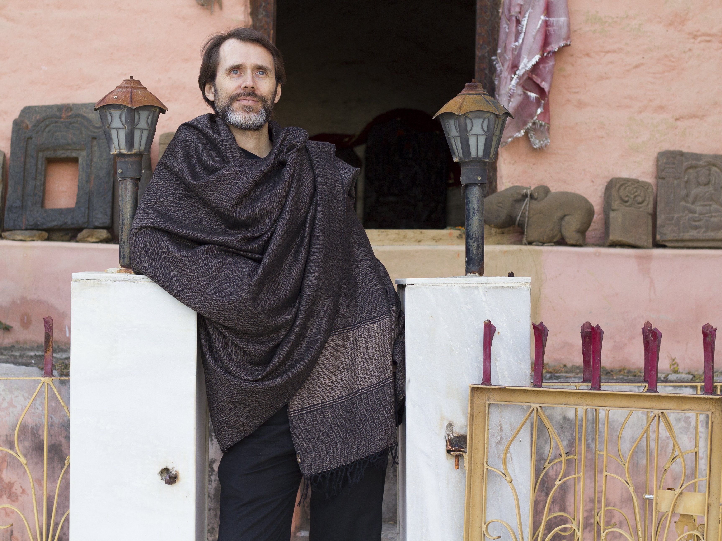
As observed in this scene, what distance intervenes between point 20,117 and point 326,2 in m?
4.31

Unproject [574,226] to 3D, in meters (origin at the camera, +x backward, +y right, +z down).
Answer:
(-3.31, 1.12, -0.23)

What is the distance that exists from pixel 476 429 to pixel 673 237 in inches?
87.0

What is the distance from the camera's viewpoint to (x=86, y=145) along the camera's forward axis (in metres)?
3.51

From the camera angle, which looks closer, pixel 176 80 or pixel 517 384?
pixel 517 384

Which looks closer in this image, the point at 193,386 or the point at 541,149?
the point at 193,386

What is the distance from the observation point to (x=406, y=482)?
71.8 inches

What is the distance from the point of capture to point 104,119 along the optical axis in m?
2.03

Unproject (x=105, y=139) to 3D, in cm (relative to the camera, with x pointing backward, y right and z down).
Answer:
(-346, -143, -73)

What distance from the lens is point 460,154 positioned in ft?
6.51

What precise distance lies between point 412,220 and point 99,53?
14.3 feet

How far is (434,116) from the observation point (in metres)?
2.09

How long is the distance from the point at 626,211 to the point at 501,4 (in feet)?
4.42

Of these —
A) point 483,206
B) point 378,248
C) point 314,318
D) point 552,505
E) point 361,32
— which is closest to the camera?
point 314,318

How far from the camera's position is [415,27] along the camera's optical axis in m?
7.27

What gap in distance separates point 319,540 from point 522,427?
67 centimetres

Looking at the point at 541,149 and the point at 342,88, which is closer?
the point at 541,149

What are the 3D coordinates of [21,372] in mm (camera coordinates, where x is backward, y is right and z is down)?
(-3211, -1762, 532)

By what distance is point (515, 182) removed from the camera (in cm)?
352

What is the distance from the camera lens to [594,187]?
3.54 meters

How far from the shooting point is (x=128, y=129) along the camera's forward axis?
6.57ft

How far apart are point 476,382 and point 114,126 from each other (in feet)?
4.58

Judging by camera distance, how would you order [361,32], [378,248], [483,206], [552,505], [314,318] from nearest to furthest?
[314,318] < [483,206] < [552,505] < [378,248] < [361,32]
